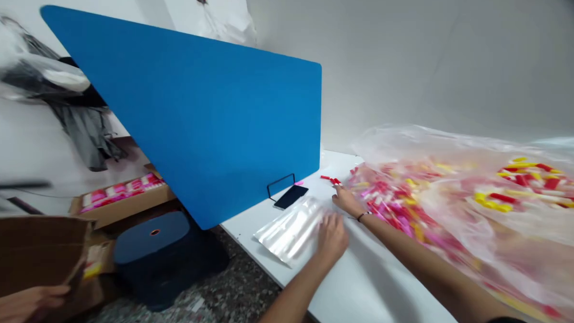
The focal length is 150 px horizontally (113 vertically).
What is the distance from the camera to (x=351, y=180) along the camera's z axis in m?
0.611

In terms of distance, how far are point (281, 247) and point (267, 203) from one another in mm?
225

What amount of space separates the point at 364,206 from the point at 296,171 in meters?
0.329

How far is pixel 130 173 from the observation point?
1191 mm

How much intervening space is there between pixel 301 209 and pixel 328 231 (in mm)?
125

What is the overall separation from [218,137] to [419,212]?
1.855 feet

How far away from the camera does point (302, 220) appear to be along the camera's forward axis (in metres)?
0.454

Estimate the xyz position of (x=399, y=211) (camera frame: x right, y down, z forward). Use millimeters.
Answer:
(294, 175, 376)

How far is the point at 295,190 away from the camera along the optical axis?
65.5 cm

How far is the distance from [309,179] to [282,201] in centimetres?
21.3

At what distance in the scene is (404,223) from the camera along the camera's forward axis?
362mm

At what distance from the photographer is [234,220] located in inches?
20.38

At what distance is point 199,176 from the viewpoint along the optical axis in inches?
15.79

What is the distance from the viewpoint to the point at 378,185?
45.5 cm

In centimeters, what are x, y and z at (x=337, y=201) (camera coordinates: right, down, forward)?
(15.5, 16.4, 45.0)

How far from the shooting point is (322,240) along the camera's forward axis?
36.6 centimetres

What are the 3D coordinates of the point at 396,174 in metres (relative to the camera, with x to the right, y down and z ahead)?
(0.380, 0.060, 0.502)
